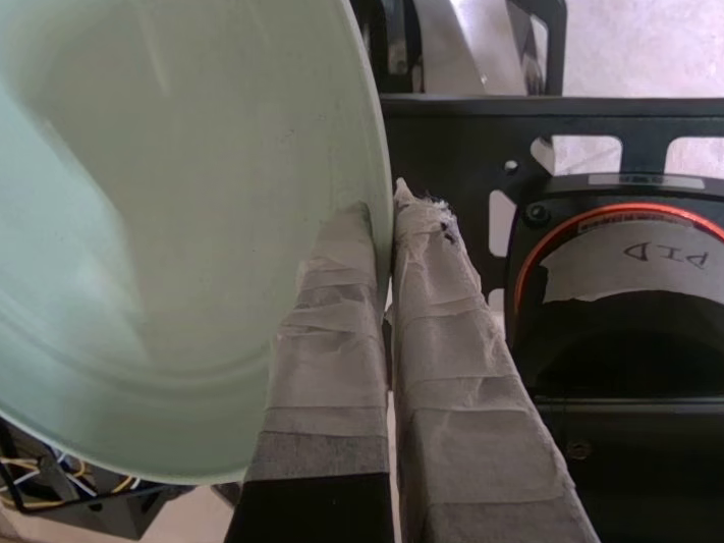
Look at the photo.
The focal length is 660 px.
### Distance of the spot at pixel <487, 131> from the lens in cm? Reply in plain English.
26.8 centimetres or so.

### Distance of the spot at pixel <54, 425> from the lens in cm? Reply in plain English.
20.4 centimetres or so.

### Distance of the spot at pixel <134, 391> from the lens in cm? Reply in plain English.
21.0 centimetres or so.

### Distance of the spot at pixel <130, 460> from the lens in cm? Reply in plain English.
19.8 centimetres or so.

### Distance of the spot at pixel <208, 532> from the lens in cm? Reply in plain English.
190.5 centimetres or so.

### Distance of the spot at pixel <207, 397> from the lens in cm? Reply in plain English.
20.1 centimetres or so.

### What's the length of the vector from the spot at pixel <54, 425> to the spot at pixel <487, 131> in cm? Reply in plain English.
19.4 centimetres

